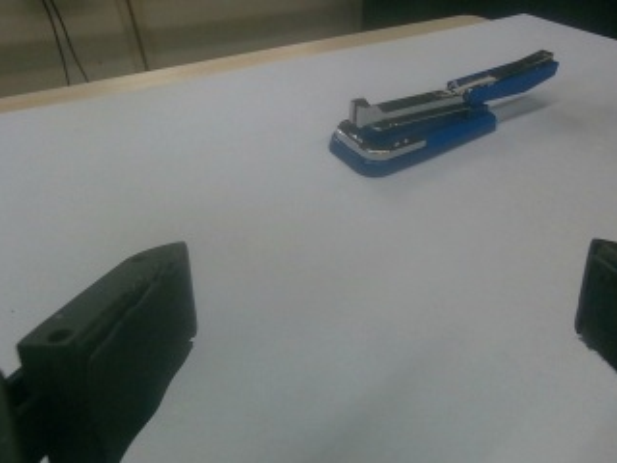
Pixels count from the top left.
Input: Is the spot at pixel x=344, y=136 set back farther from the camera than the spot at pixel x=321, y=296?
Output: Yes
Input: Is the spot at pixel x=409, y=280 nearer to the camera than the stapler @ x=436, y=114, or the other way round? Reply in plain English.
Output: The spot at pixel x=409, y=280, it seems.
Input: Which is closer to where the photo was taken from, the spot at pixel x=267, y=74 or the spot at pixel x=457, y=303? Reply in plain English.
Output: I'd say the spot at pixel x=457, y=303.
Input: Depth to the spot at pixel x=509, y=361, please. (Unit: meters) Reply in plain English.
Output: About 0.172 m.
Input: What's the distance from my viewpoint to the spot at pixel x=444, y=130 in meters? Reply in plain English.
Output: Depth: 0.302 m.
